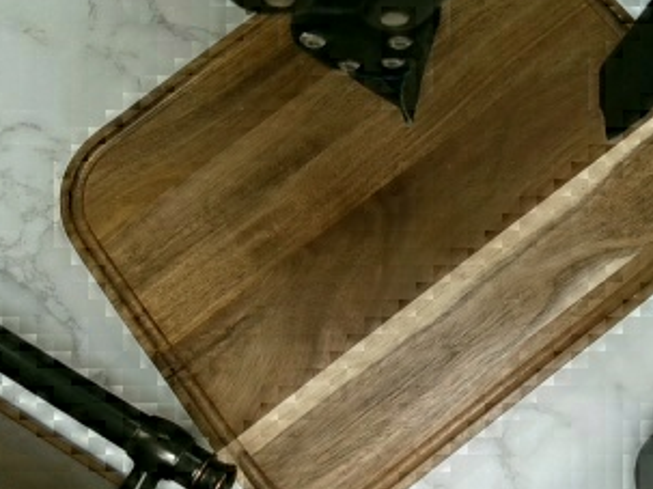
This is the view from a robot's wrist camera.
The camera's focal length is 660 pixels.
Question: The spot at (121, 91) farther than the spot at (455, 399) by?
a: 6.5 cm b: 3.3 cm
Answer: a: 6.5 cm

Question: What distance separates the spot at (453, 31) from the camera?
a: 72.6 cm b: 116.6 cm c: 45.2 cm
Answer: c: 45.2 cm

Question: Please verify whether the lens is less than 20 cm from the tray at (348, 270).
a: Yes b: No
Answer: b: No

Question: Depth reading at the spot at (255, 462)?
a: 42.1 cm b: 60.9 cm
Answer: a: 42.1 cm

Question: Which lies at a shorter distance from the camera: the spot at (529, 384) or the spot at (52, 14)?
a: the spot at (529, 384) b: the spot at (52, 14)
Answer: a: the spot at (529, 384)

Question: the depth at the spot at (337, 89)?
a: 124.5 cm b: 45.7 cm c: 75.4 cm d: 205.4 cm
Answer: b: 45.7 cm

Question: Using depth, how far is the tray at (348, 270) from the spot at (52, 14)?
a: 28.4 cm b: 61.6 cm
Answer: a: 28.4 cm

